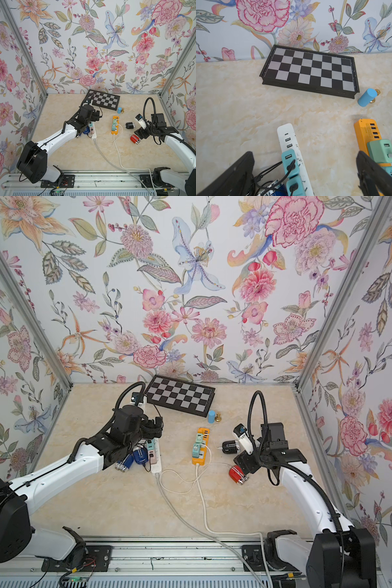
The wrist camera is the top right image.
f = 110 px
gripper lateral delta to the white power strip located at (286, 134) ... 4.7 centimeters left
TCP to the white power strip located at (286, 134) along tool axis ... 13.8 centimeters
